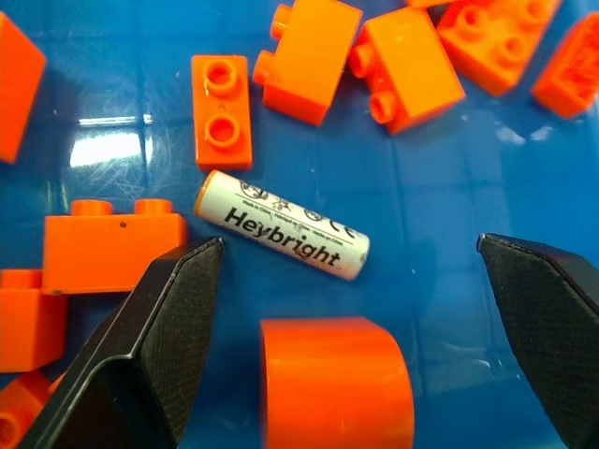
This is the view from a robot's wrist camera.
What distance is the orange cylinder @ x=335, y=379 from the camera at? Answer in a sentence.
I'd say 3 inches.
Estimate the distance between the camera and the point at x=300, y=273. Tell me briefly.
Maybe 4 inches.
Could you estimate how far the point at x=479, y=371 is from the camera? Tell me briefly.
Estimated at 5 inches.
